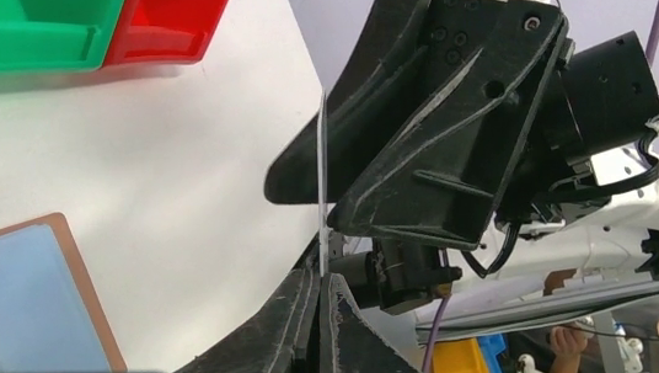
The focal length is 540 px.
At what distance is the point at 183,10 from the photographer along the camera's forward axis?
1.408 feet

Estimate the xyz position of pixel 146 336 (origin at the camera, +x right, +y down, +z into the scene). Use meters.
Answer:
(-0.119, 0.098, 0.342)

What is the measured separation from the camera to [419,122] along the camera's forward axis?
0.190 metres

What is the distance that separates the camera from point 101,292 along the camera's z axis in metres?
0.320

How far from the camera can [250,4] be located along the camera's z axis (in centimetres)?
64.0

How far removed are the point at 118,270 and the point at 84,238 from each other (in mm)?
31

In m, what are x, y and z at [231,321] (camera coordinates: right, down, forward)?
(-0.080, 0.111, 0.431)

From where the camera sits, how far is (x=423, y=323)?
0.886 metres

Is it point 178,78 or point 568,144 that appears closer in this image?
point 568,144

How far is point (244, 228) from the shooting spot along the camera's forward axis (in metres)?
0.488

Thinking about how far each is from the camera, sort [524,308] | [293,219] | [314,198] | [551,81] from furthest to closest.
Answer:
[524,308] → [293,219] → [551,81] → [314,198]

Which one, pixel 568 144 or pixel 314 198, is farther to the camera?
pixel 568 144

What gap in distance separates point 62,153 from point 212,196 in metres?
0.147

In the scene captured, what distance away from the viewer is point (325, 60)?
802 millimetres

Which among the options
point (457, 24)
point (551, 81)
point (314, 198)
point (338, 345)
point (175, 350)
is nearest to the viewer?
point (338, 345)

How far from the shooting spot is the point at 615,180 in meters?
0.356

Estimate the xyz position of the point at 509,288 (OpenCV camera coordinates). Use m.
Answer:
(0.277, 0.157, 0.807)

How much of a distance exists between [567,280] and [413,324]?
25.6cm

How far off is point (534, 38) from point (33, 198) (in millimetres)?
268

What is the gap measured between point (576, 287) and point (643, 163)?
0.394m

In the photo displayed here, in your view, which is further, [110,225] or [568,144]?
[110,225]

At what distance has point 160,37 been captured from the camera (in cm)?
38.0

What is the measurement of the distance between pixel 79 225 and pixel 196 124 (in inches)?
6.64
